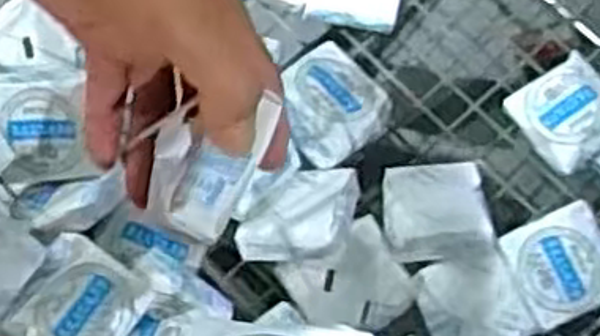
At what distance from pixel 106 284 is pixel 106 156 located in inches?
4.97

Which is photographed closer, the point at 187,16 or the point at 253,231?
the point at 187,16

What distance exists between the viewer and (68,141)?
626 mm

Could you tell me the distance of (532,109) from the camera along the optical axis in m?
0.69

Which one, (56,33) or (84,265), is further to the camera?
(56,33)

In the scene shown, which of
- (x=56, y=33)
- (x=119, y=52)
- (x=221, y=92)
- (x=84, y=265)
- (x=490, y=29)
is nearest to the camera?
(x=221, y=92)

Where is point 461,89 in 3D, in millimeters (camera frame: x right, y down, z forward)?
(106, -52, 706)

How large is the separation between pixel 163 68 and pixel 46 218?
0.590 feet

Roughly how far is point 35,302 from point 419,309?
0.22 m

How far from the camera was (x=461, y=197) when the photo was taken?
65.5 cm

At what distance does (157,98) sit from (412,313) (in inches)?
9.32

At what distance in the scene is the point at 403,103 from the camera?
27.72 inches

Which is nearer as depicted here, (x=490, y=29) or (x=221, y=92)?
(x=221, y=92)

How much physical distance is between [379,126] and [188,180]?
0.29m

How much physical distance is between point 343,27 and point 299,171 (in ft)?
0.34

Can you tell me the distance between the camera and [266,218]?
25.09 inches

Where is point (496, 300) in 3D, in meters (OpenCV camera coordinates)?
(0.116, 0.078, 0.640)

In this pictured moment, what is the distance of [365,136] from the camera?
671mm

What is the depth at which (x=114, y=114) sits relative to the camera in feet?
1.60

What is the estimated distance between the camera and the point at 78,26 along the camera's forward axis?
45.1cm

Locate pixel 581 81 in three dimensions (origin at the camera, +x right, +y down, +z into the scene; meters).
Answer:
(0.179, -0.055, 0.685)

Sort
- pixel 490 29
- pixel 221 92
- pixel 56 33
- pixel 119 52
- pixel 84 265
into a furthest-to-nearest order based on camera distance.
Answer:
1. pixel 490 29
2. pixel 56 33
3. pixel 84 265
4. pixel 119 52
5. pixel 221 92

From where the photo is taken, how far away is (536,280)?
647 mm
